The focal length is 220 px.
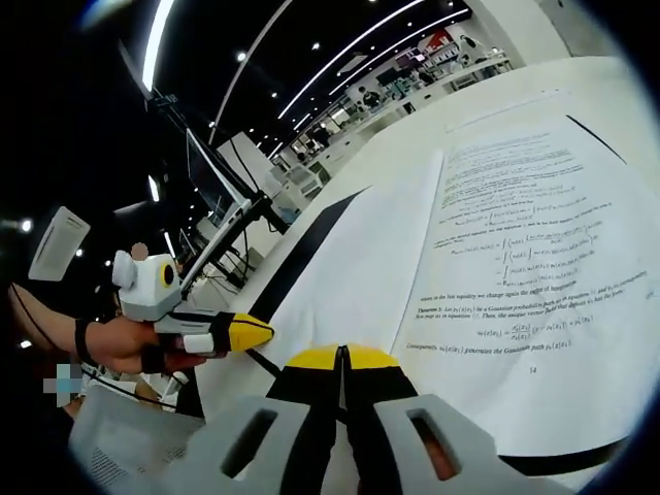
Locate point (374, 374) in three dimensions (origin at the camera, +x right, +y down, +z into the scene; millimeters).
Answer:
(15, 51, 80)

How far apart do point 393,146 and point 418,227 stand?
1.365 ft

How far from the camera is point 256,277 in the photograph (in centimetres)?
46.1

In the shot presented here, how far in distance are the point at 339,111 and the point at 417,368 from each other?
19.789ft

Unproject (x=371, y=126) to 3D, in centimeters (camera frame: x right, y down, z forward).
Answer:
(44.2, -166.3, 251.5)

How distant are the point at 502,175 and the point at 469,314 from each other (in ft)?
0.415

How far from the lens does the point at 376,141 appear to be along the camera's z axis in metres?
0.747

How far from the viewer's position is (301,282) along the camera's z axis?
0.883 feet

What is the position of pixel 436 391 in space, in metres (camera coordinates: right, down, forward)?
(0.042, 0.060, 0.073)

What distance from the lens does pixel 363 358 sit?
9.4cm

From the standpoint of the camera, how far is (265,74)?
298.7 cm

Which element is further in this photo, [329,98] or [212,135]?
[329,98]

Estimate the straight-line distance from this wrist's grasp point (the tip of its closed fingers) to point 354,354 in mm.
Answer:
30

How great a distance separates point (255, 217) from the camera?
58.4cm

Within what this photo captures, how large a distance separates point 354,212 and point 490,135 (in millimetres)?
225

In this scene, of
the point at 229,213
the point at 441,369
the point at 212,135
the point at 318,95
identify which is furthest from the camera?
the point at 318,95

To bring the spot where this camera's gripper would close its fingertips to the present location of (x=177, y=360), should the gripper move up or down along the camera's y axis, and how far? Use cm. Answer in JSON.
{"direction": "down", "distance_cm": 5.5}

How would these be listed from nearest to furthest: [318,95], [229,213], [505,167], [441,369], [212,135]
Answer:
[441,369]
[505,167]
[229,213]
[212,135]
[318,95]

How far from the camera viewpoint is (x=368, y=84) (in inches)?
170.32

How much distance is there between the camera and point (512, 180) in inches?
4.83

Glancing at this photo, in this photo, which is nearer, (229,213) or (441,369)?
(441,369)

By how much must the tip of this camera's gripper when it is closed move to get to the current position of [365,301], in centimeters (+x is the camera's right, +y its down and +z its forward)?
(1.6, -2.6, 2.9)

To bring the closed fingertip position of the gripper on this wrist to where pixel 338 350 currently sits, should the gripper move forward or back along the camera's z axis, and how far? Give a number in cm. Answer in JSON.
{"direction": "back", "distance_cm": 2.0}

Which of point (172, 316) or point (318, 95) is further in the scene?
point (318, 95)

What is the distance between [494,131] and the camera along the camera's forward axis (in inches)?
8.25

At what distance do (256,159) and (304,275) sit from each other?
4817mm

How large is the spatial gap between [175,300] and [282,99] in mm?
5668
